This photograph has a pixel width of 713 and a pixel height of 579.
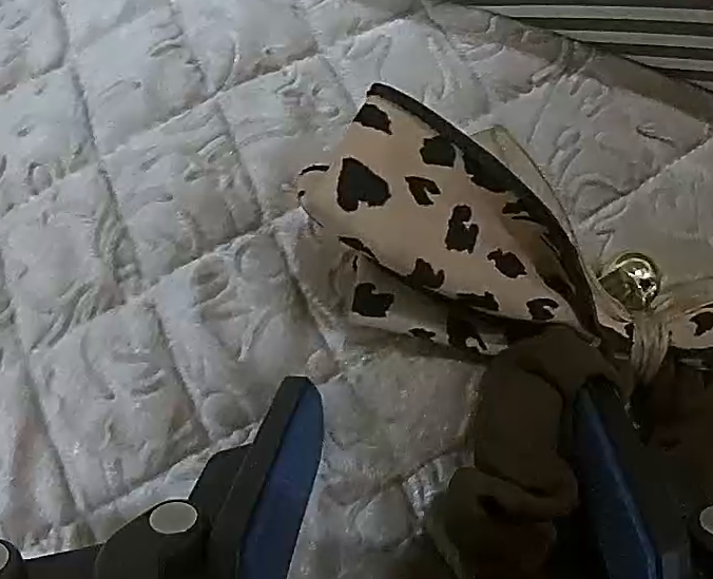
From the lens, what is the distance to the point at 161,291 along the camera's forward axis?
0.440 feet

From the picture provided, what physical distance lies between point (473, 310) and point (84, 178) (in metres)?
0.093

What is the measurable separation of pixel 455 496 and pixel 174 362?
0.201 ft

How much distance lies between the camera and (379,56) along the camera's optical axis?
15.5cm

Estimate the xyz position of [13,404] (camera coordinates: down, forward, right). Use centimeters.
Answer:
(2.5, 12.6, -7.5)

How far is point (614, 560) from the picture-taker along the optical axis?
3.16 inches

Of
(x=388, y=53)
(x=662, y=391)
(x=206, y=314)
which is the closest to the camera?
(x=662, y=391)

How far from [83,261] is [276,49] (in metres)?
0.069

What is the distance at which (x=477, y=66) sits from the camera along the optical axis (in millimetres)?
155

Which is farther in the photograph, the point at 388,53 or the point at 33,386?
the point at 388,53

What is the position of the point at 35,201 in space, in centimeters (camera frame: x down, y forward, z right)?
(-1.9, 14.0, -7.6)

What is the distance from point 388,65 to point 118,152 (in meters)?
0.069

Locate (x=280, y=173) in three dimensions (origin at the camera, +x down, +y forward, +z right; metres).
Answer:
(-0.026, 0.144, -0.017)

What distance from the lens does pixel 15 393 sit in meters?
0.126

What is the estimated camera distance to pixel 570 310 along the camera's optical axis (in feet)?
0.378

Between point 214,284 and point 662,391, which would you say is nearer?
point 662,391

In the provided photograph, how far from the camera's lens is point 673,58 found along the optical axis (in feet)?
0.488

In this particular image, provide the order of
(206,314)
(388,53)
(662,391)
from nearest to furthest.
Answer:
(662,391), (206,314), (388,53)

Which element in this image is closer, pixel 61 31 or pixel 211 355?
pixel 211 355

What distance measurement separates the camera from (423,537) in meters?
0.122

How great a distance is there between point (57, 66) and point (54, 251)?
0.172ft

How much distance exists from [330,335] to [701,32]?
0.115 meters

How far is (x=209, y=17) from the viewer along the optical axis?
6.19 inches
